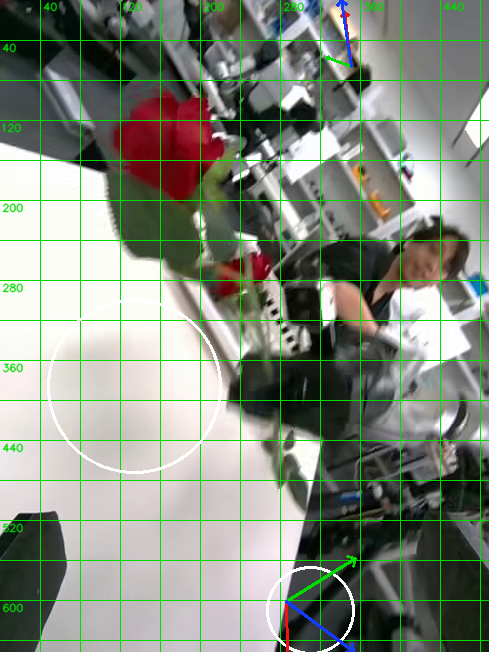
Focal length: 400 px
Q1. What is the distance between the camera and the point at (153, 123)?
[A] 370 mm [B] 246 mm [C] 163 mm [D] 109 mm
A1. [B] 246 mm

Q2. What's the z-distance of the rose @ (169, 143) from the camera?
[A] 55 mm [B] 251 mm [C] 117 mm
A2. [B] 251 mm

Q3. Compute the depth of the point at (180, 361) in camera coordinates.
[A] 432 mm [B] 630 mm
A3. [B] 630 mm

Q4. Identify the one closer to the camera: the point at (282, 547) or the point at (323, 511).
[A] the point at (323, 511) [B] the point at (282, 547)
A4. [B] the point at (282, 547)

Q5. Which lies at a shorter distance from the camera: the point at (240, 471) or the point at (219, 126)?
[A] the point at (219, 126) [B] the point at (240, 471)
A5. [B] the point at (240, 471)

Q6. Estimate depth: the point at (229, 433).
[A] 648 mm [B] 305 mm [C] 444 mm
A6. [A] 648 mm

